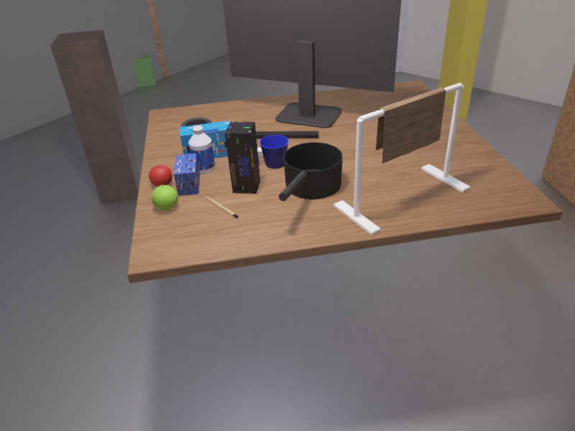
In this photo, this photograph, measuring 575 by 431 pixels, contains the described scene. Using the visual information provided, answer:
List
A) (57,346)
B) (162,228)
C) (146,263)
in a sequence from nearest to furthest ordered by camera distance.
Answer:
(146,263)
(162,228)
(57,346)

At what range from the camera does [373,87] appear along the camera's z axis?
171.0 centimetres

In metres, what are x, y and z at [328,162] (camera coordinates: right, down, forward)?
(0.123, -0.160, 1.513)

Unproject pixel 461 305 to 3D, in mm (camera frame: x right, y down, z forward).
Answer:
(734, 380, 2098)

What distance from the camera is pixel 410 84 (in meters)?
2.071

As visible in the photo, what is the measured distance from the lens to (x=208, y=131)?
158.2 cm

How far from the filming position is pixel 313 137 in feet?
5.604

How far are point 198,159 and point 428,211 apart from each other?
2.288 feet

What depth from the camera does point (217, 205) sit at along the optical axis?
4.612 feet

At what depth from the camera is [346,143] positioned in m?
1.680

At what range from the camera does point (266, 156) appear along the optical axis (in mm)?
1542

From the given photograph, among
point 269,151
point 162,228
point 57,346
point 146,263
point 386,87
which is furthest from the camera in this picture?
point 57,346

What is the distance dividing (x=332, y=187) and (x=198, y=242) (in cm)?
40.7

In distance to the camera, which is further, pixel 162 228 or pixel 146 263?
pixel 162 228

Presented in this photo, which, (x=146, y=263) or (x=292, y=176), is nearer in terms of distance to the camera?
(x=146, y=263)

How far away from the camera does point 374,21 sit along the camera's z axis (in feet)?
5.199

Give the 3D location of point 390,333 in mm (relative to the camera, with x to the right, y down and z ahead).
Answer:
(413, 473, 1995)

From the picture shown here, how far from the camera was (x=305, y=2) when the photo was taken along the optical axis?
163.0cm

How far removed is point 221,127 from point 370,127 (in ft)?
1.757

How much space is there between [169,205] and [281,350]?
857 millimetres

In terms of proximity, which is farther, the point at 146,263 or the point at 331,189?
the point at 331,189

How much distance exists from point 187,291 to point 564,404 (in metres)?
1.533

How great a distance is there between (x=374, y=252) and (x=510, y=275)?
2.011 feet
